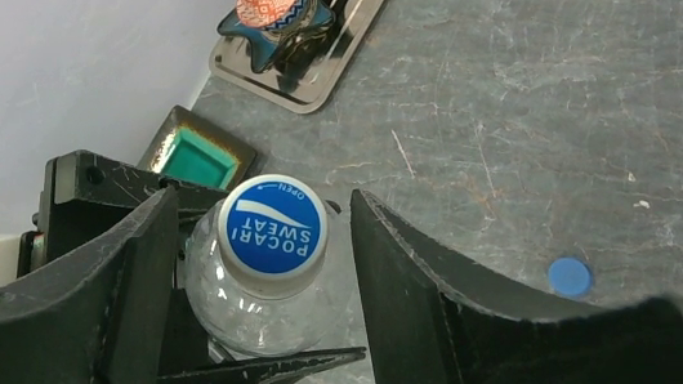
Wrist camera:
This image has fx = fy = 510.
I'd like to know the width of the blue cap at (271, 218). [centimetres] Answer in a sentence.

The breadth of the blue cap at (271, 218) is about 2.8 centimetres.

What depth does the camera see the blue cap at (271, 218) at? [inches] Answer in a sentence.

The z-distance from the camera to the blue cap at (271, 218) is 5.2 inches.

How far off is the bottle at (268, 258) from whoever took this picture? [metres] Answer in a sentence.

The bottle at (268, 258) sits 0.129 metres from the camera.

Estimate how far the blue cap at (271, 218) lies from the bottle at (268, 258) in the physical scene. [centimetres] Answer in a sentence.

The distance from the bottle at (268, 258) to the blue cap at (271, 218) is 1.0 centimetres.

